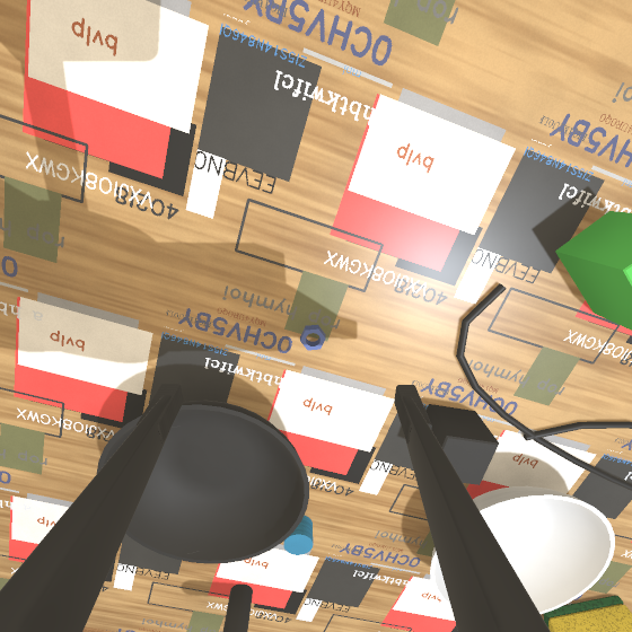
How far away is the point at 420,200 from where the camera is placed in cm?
18.1

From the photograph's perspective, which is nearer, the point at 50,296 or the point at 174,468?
the point at 50,296

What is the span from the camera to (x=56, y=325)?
0.658ft

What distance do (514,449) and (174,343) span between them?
0.774ft

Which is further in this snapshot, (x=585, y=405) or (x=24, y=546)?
(x=24, y=546)

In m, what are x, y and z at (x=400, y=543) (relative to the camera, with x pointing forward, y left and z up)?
(0.272, -0.065, -0.177)

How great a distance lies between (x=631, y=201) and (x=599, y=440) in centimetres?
16.0

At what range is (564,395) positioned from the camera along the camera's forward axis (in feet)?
0.74

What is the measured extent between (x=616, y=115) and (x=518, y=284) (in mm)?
90

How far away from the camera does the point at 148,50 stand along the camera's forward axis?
155 millimetres

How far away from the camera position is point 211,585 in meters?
0.28

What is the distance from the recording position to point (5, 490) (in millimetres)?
243

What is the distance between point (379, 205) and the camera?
0.18 meters

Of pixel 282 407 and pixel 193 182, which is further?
pixel 282 407

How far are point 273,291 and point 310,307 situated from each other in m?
0.02

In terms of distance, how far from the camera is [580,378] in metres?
0.22

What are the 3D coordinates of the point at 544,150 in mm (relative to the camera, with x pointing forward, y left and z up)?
(174, -114, 82)
